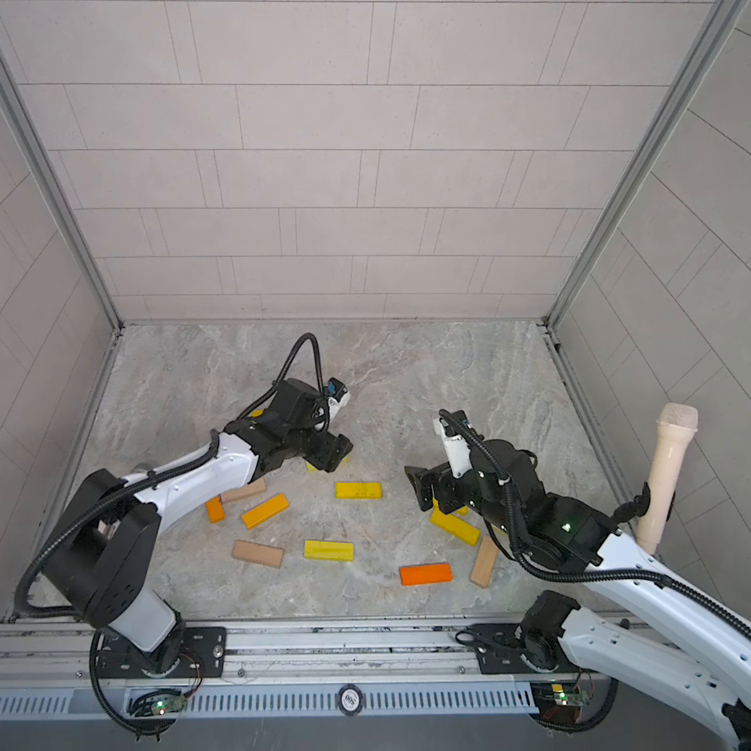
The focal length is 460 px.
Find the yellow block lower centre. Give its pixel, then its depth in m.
(325, 551), 0.861 m
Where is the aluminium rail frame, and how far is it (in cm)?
(259, 652), 75.1 cm
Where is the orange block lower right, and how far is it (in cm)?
(439, 572), 83.1 cm
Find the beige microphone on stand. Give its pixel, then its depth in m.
(676, 424), 0.661 m
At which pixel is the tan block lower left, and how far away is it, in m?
(246, 551), 0.852 m
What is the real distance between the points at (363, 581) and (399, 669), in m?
0.139
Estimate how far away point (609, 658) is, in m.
0.571
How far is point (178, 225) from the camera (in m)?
1.041
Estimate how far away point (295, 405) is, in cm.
68.4
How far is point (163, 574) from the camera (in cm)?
82.4
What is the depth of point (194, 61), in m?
0.793
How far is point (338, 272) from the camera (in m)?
1.148
